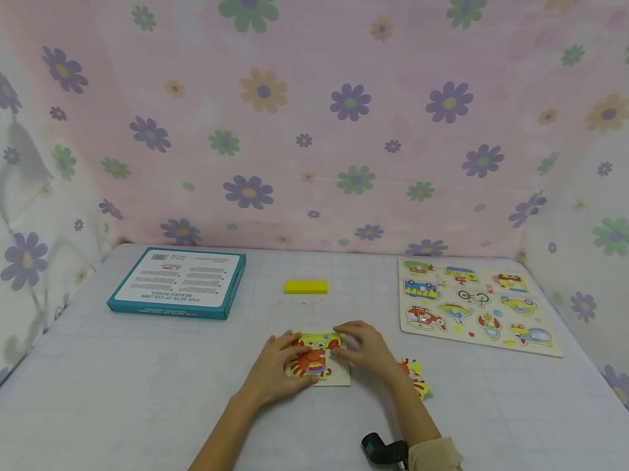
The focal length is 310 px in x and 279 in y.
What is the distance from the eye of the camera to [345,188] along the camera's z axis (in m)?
0.59

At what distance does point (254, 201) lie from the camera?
63.0 cm

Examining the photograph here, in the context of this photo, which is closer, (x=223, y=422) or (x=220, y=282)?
(x=223, y=422)

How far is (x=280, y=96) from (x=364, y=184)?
0.760ft

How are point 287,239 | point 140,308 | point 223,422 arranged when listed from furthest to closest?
point 287,239
point 140,308
point 223,422

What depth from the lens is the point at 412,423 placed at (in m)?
0.41

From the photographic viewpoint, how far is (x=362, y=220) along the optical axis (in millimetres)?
668

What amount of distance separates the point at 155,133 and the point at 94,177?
0.653 ft

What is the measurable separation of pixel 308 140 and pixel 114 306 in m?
0.50

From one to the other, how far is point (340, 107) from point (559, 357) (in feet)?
2.06

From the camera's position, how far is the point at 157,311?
0.58 metres

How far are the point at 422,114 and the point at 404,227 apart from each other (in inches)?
10.78

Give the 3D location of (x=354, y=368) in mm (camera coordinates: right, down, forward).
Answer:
(69, 251, 524)

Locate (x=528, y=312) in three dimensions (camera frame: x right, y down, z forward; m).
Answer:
(0.440, 0.175, 0.630)

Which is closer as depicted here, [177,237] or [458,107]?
[458,107]

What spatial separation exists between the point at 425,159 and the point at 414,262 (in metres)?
0.29

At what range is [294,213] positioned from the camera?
2.165 ft

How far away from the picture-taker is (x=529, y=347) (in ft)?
1.87

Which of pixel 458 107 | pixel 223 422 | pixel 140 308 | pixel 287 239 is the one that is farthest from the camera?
pixel 287 239

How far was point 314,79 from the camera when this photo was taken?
0.46 meters

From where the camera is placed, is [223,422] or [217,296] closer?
[223,422]

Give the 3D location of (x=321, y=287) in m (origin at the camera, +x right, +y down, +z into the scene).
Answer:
(0.015, 0.123, 0.652)

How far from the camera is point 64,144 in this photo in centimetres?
57.4
